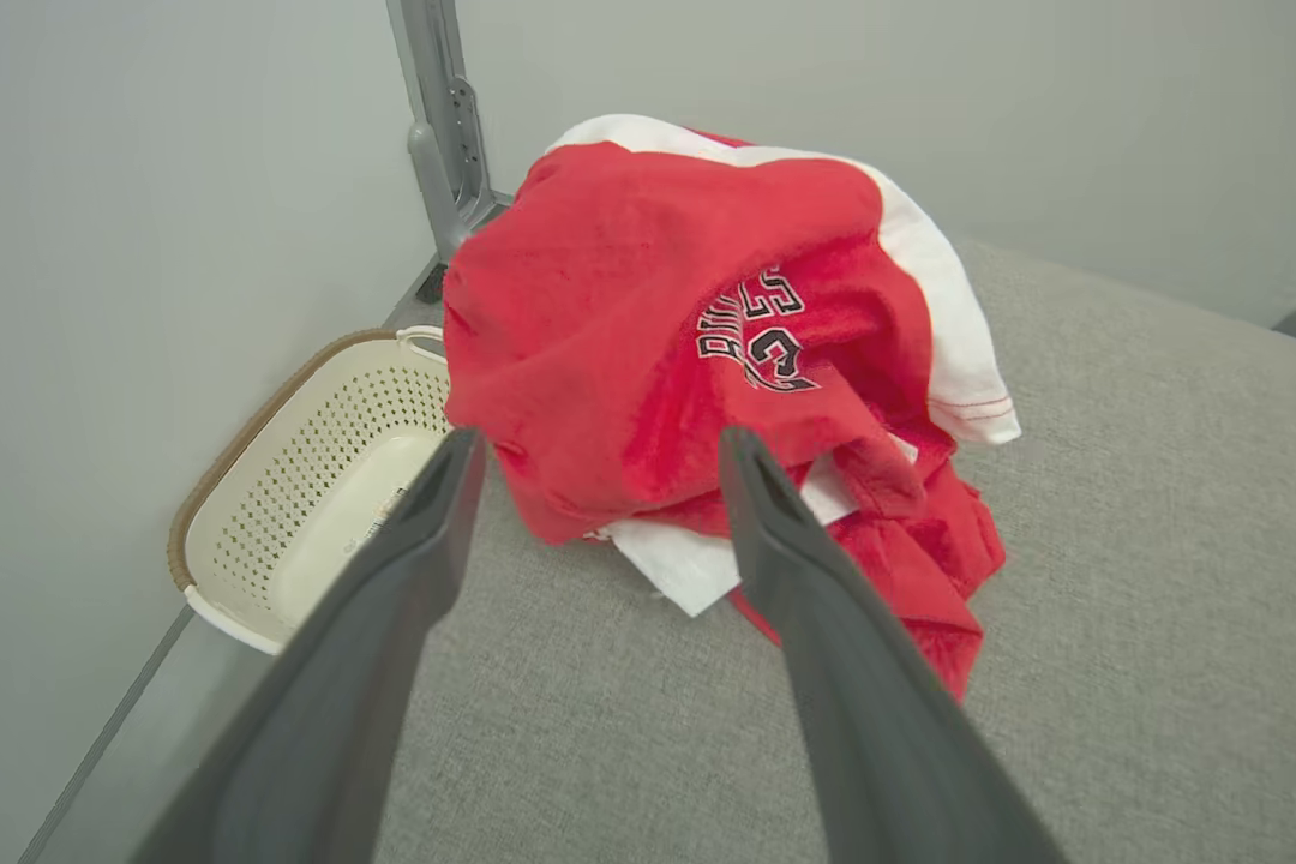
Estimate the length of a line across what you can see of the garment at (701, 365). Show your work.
Physical size ≈ 22.6 cm
Edges: (444, 283), (956, 446)
Size in pixels = sqrt((956 - 444)^2 + (446 - 283)^2) = 537 px
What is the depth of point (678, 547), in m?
0.206
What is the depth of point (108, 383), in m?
0.404
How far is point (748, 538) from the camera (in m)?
0.088
